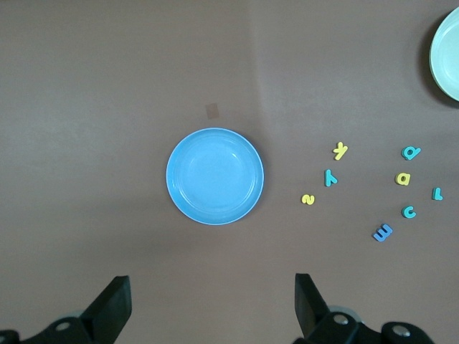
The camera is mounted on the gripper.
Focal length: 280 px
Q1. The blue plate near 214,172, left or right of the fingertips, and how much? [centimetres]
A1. 2.7 to the left

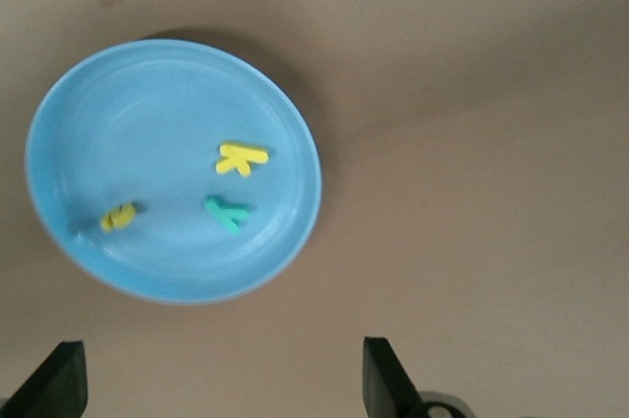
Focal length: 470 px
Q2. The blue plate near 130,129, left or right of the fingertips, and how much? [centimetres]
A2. 7.5 to the left

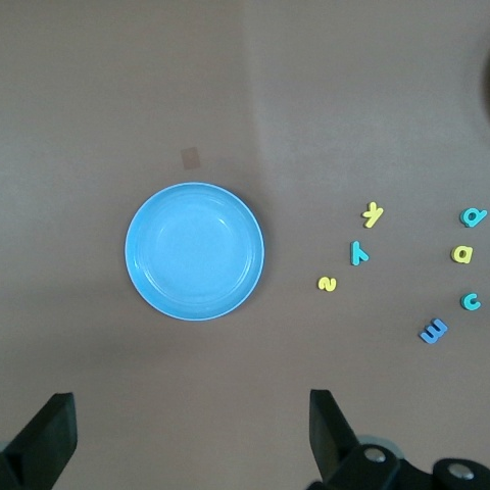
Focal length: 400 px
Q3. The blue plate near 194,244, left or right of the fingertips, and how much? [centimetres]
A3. 2.7 to the left

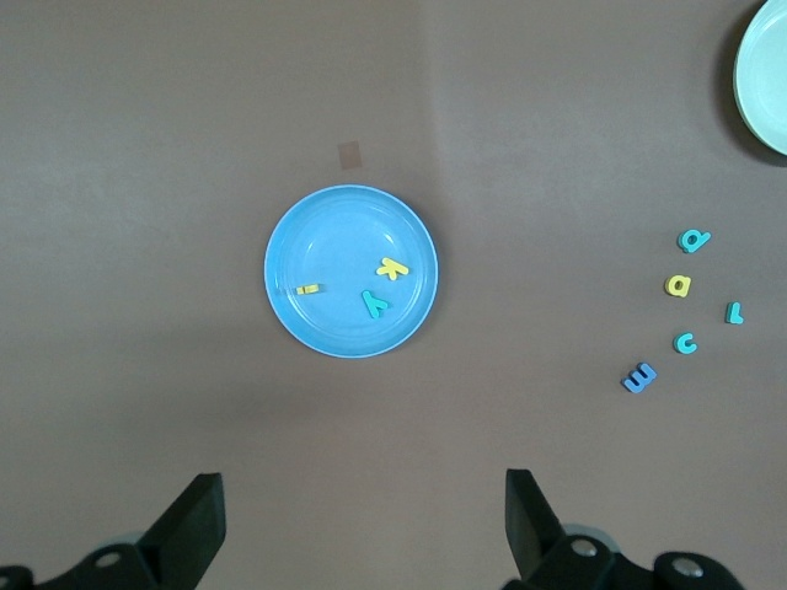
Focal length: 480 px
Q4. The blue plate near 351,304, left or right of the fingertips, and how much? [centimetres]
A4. 4.5 to the left

